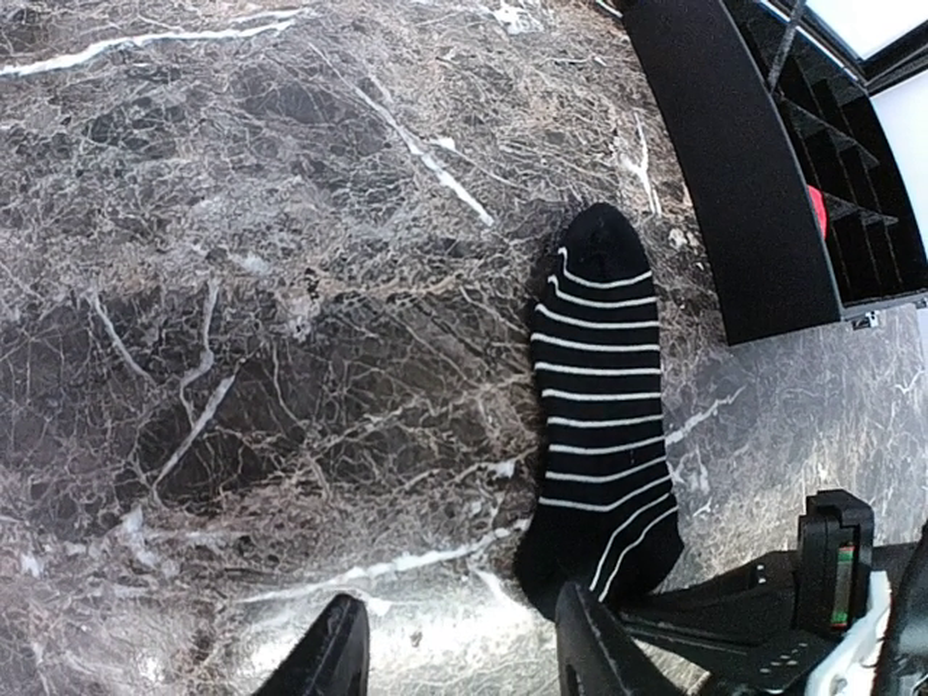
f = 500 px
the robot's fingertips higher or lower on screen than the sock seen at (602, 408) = Lower
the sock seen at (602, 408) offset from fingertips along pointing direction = 0.121 meters
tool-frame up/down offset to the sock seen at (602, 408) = Down by 0.025 meters
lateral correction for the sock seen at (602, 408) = Right
